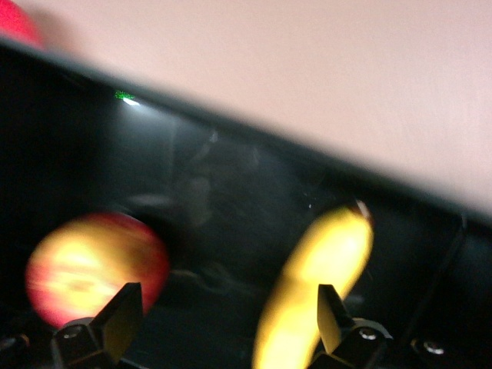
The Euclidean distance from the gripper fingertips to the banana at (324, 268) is 6 centimeters.
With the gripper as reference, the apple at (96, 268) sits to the left.
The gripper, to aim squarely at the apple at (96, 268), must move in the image up.
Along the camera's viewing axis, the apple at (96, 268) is 18 centimeters out.
